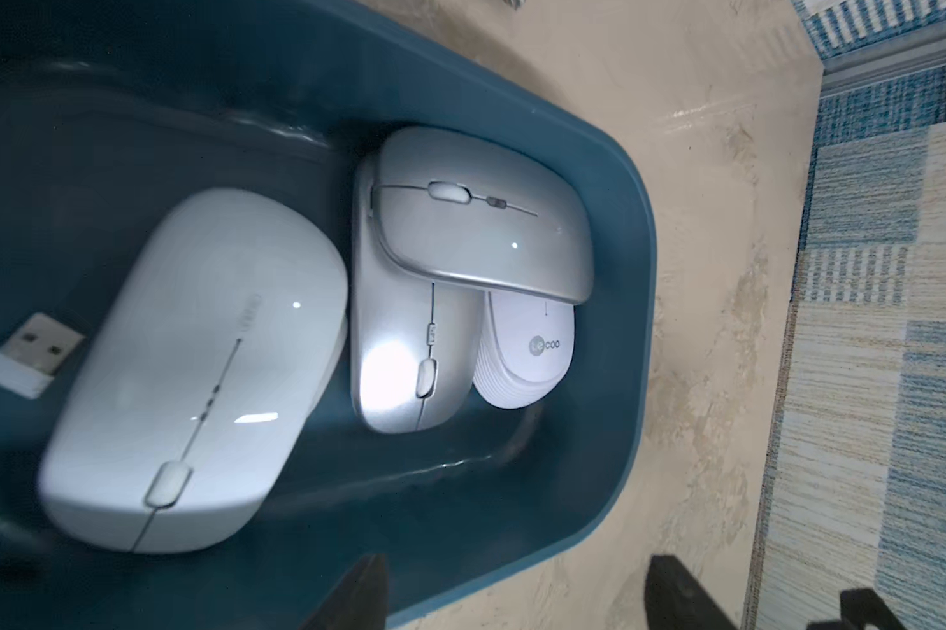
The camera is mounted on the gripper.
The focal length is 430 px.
### what sideways move puts the gripper in line with the mouse near column 216, row 348, in inches?
left: 3.4

### Project the fingertip-to-mouse near column 216, row 348 vector onto the approach axis: how long is it, in inches? Just the number.
1.7

### How much should the hand move up or down, in its own frame, to line up with the mouse near column 216, row 348, in inches?
up: 1.2

